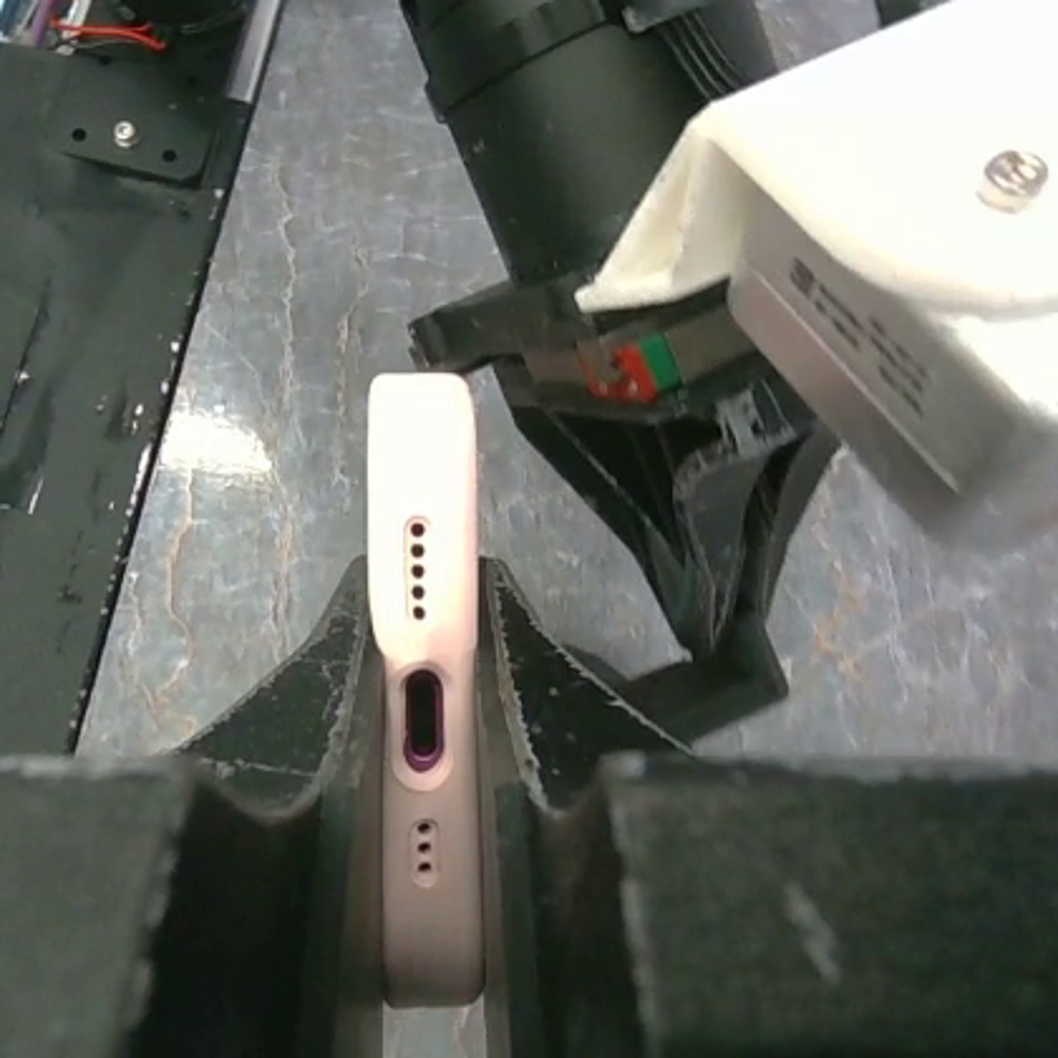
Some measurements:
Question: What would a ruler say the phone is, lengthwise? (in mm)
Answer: 65 millimeters

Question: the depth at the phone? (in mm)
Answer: 102 millimeters

